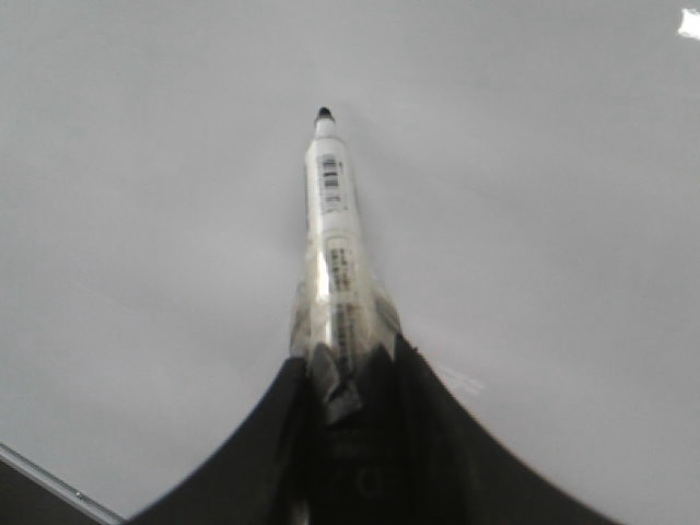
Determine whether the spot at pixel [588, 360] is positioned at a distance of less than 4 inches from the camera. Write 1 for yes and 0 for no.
0

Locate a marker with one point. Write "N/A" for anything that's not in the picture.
[330, 230]

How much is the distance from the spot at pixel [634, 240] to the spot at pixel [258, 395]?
Approx. 7.4 inches

